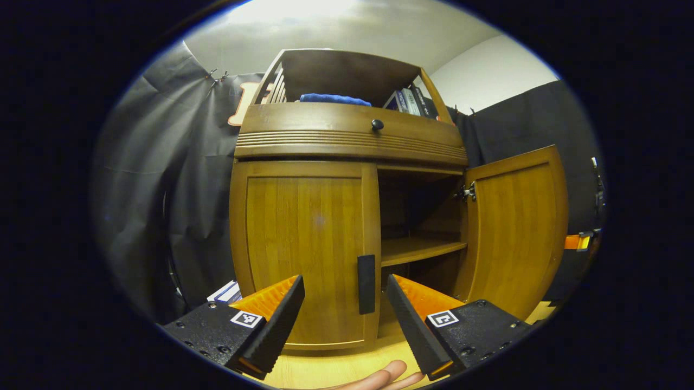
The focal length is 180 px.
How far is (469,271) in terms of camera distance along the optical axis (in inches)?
13.28

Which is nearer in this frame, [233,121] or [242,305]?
[242,305]

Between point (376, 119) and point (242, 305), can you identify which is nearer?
point (242, 305)

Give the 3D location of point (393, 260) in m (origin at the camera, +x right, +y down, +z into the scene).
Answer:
(0.095, 0.145, 0.324)

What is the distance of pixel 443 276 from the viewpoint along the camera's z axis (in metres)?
0.449

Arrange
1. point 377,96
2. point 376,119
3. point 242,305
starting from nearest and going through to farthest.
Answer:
1. point 242,305
2. point 376,119
3. point 377,96

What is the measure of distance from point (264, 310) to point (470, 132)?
4.748 feet

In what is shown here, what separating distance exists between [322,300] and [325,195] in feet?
0.722

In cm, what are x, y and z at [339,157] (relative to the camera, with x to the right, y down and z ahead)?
(-1.4, -8.2, 30.5)

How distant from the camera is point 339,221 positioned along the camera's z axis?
289mm

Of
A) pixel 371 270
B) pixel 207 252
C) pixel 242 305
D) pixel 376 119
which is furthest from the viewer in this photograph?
pixel 207 252

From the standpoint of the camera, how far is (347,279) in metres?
0.277

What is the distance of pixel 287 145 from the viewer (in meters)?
0.279

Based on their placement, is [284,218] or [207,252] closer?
[284,218]

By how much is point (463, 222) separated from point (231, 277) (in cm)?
86.1

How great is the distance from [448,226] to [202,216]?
86.8cm

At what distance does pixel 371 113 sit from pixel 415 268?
666 millimetres

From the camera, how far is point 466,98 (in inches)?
41.78

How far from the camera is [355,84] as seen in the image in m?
0.614

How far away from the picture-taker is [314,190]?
287 millimetres

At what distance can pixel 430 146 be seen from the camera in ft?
1.138

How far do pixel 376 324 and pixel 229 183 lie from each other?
0.729 metres

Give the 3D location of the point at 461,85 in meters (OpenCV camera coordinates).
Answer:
(1.197, -1.329, 1.117)
